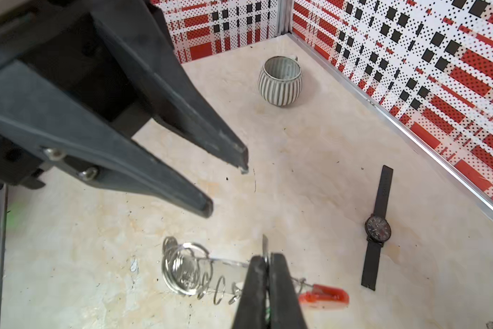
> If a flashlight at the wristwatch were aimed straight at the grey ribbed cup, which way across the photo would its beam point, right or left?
Left.
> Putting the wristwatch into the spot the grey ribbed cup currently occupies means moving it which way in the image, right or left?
Left.
